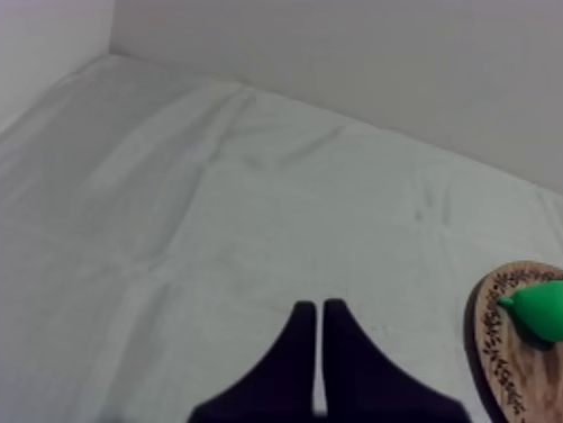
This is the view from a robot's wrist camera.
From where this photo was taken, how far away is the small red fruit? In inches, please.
no small red fruit visible
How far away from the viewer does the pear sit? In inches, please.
13.0 inches
